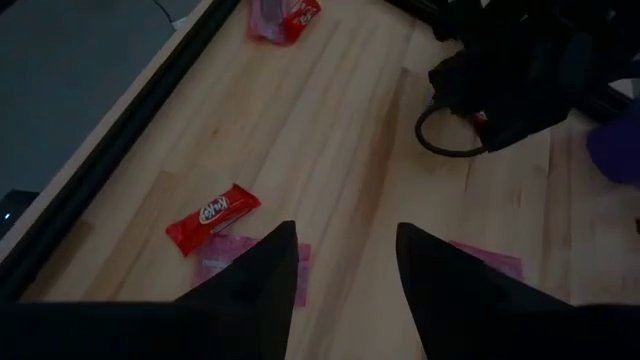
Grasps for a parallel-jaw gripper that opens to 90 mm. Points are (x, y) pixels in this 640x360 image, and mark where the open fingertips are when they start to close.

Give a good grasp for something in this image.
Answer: [[202, 196], [231, 236]]

